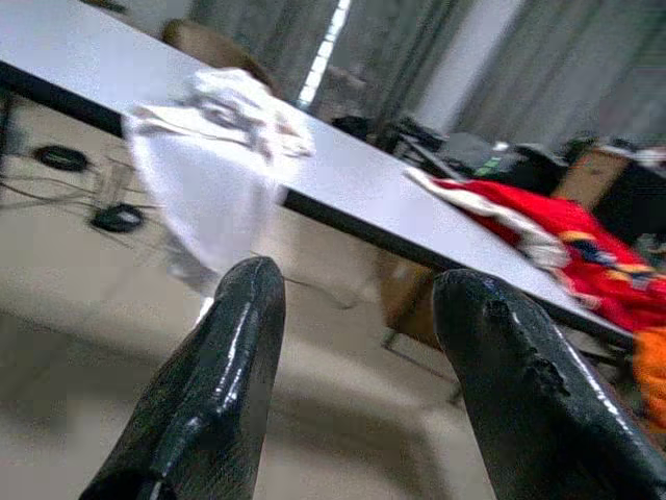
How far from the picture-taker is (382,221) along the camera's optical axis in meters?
0.554

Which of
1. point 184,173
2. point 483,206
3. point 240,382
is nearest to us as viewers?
point 240,382

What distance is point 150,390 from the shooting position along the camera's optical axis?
61 mm

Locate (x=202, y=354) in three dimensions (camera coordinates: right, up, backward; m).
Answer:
(-0.019, -0.016, -0.062)

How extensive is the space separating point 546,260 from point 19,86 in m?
0.802

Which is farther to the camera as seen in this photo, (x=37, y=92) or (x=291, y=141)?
(x=291, y=141)

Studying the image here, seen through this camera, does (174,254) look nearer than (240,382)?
No

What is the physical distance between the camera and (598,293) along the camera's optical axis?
72.3cm

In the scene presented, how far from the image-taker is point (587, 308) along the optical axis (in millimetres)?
692

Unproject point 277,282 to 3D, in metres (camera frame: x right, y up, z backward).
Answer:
(-0.012, -0.007, -0.088)

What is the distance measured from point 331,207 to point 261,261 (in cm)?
43.1

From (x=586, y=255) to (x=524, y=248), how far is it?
0.111 meters

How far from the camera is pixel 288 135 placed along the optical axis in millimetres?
619

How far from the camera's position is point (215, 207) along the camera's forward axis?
43.8 centimetres

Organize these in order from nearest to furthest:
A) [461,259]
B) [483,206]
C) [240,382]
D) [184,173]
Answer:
[240,382] < [184,173] < [461,259] < [483,206]

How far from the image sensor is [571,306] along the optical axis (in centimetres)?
65.4

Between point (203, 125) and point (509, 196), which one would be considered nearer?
point (203, 125)

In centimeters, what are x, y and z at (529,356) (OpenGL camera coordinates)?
(3.0, -1.7, -6.6)

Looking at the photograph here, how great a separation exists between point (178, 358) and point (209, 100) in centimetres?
46.8

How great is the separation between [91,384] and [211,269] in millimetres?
621

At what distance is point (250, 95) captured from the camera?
0.484 meters

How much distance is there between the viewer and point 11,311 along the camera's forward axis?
0.954 meters

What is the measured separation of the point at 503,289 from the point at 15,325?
3.711 ft
